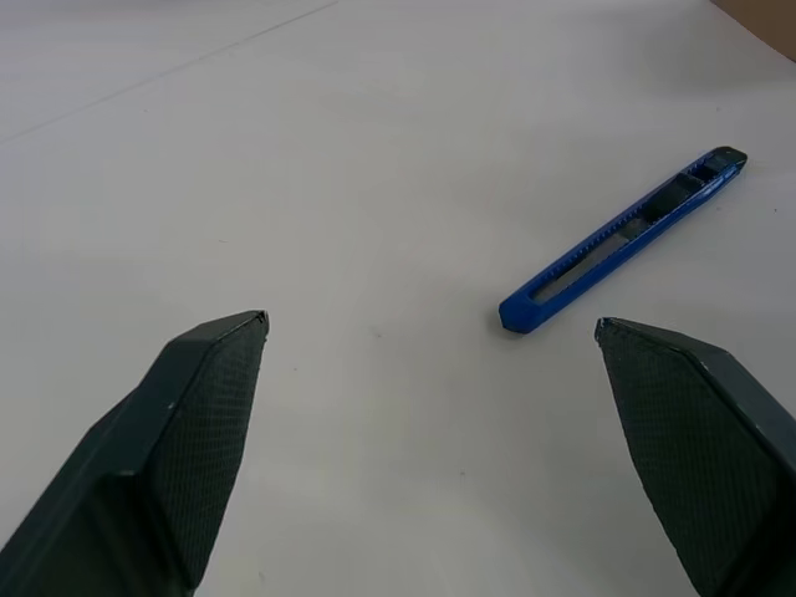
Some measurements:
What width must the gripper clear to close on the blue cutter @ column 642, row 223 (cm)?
1.5 cm
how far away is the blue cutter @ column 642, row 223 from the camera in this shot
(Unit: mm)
179 mm
